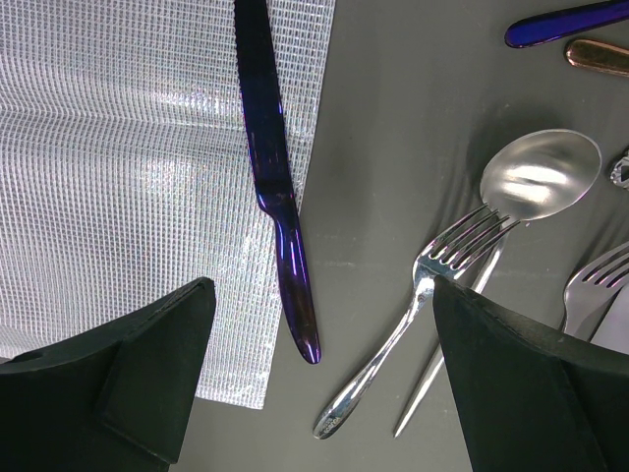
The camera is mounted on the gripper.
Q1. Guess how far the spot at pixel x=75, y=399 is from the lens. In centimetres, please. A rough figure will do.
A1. That's 7 cm.

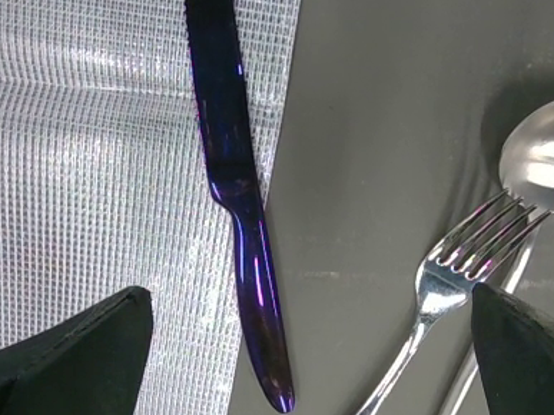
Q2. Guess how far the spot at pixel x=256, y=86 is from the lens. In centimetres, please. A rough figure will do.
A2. That's 21 cm.

